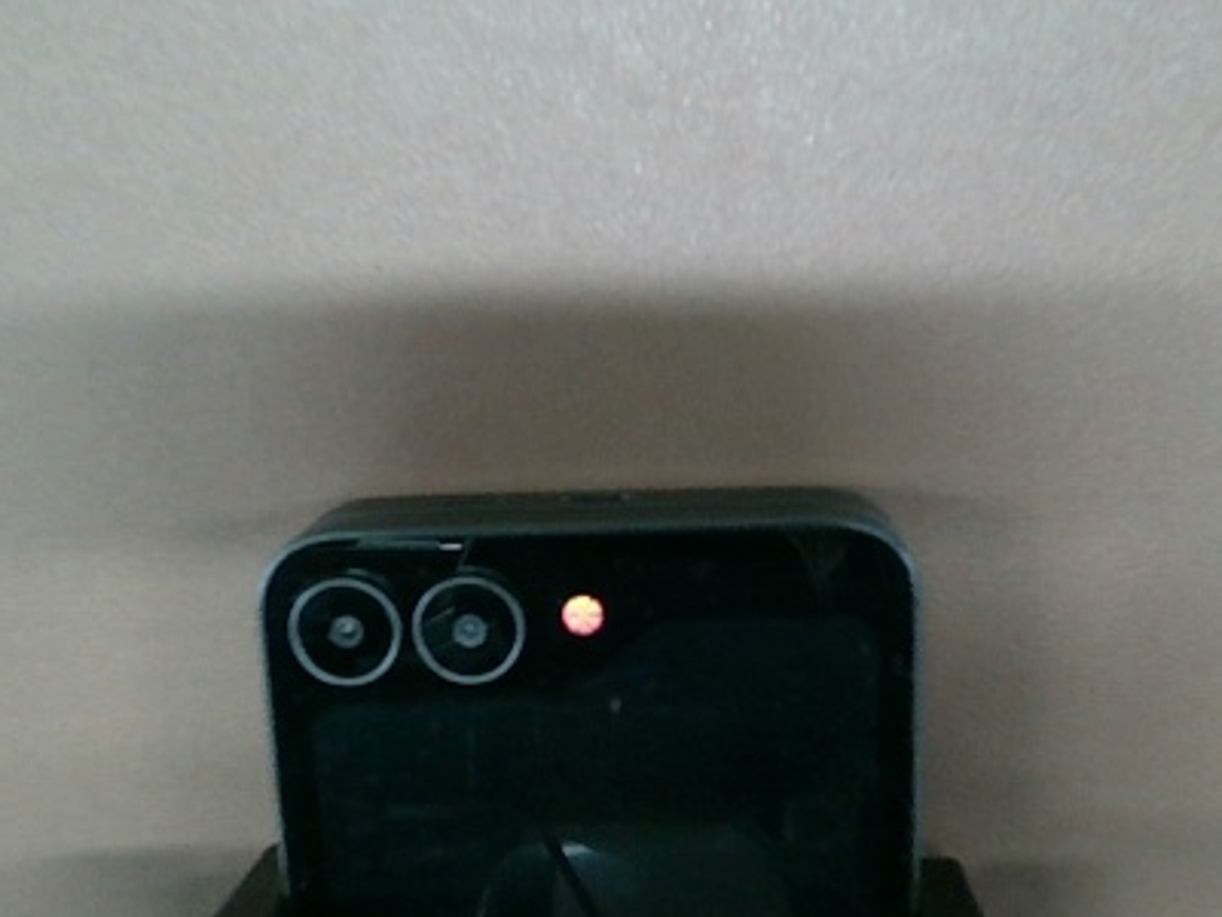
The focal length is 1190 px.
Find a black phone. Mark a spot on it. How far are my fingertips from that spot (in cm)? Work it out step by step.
Where the fingertips would meet: at (613, 898), depth ≈ 16.4 cm
Black phone: at (594, 735), depth ≈ 12.9 cm
Forward = object depth - fingertip depth = 12.9 - 16.4 = -3.5 cm
Right of the fingertips ≈ 0.0 cm
Down from the fingertips ≈ -3.1 cm
Total distance = √(forward² + right² + down²) = √((-3.5)² + 0.0² + (-3.1)²) = 4.7 cm
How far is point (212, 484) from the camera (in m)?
0.136
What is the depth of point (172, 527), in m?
0.137
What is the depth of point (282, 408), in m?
0.134
